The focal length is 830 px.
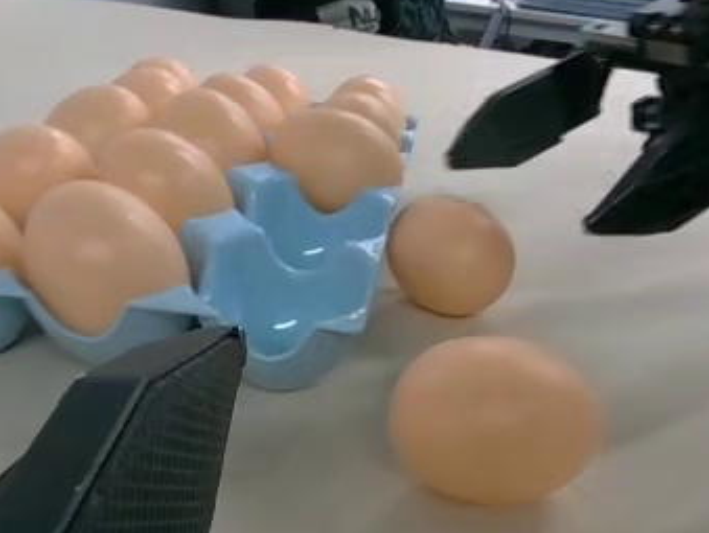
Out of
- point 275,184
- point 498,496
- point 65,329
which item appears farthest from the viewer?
point 275,184

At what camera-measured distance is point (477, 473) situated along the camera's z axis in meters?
0.18

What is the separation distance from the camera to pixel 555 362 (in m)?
0.19

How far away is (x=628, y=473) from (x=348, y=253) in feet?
0.34

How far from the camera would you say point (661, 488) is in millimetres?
198

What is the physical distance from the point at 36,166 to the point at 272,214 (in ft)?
0.24

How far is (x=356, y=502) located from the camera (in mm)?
193

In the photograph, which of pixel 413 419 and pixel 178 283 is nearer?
pixel 413 419

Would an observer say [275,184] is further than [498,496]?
Yes

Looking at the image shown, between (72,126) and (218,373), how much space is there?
0.800 ft

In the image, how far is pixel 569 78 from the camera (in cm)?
32.6

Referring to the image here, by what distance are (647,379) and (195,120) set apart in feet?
0.62

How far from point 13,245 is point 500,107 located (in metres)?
0.18

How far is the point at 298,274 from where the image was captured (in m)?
0.26

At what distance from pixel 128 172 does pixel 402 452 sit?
0.13 metres

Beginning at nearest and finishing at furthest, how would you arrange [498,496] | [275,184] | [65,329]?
[498,496], [65,329], [275,184]

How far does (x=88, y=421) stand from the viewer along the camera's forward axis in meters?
0.07

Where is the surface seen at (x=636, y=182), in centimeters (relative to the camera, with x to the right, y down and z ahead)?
(8.9, -2.7, 25.2)

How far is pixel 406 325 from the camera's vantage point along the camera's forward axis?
0.28 m

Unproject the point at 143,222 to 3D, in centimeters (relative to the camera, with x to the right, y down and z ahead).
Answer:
(-5.7, -1.2, 23.4)

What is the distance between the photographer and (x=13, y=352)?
0.26 meters

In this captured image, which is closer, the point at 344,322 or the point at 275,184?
the point at 344,322

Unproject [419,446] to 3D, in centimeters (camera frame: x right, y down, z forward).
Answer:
(1.5, 4.2, 18.8)
